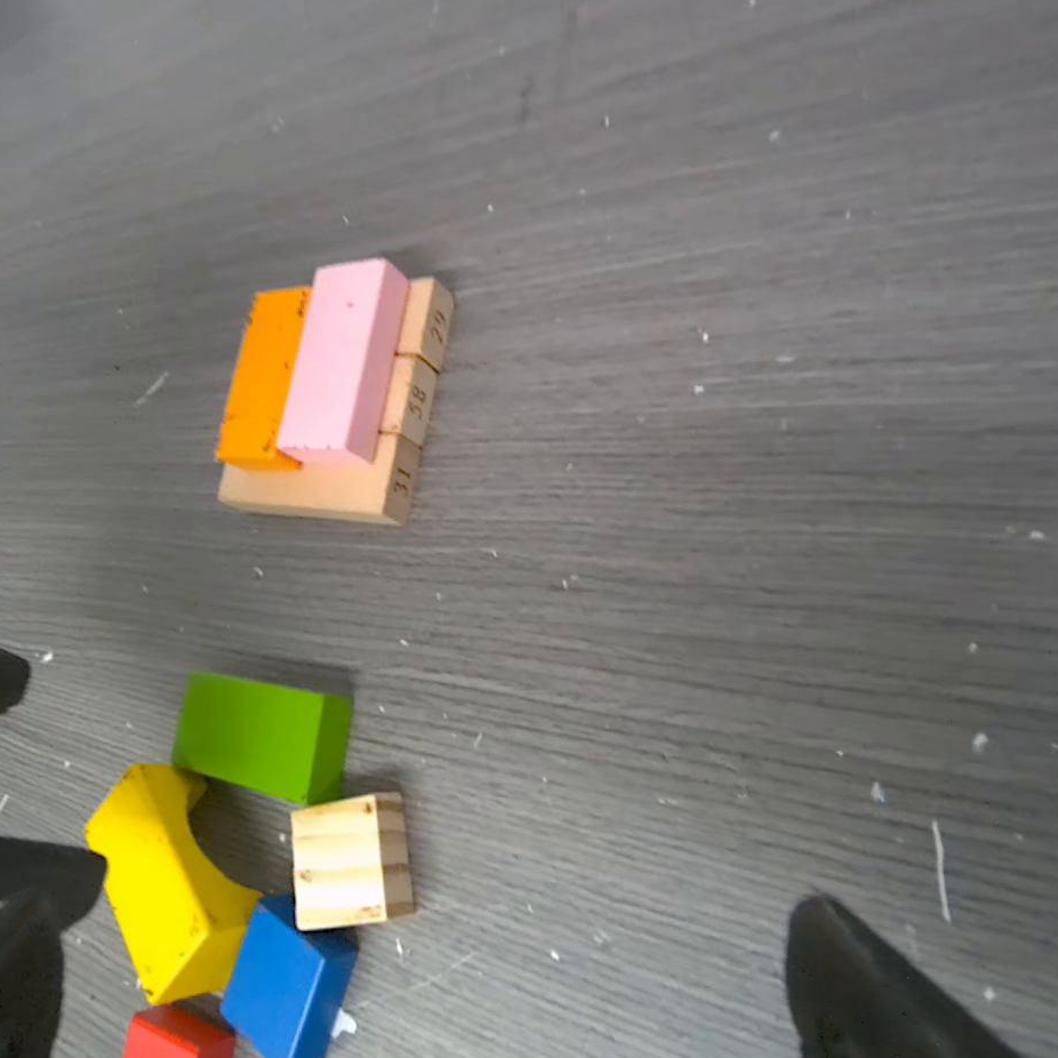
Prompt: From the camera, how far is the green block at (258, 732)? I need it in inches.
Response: 9.3in.

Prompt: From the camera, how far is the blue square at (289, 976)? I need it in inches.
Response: 8.2in.

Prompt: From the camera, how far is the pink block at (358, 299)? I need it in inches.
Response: 9.6in.

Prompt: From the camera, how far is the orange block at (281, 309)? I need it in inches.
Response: 10.4in.

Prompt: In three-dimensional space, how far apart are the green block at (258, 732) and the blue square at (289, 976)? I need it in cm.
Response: 6.2cm.

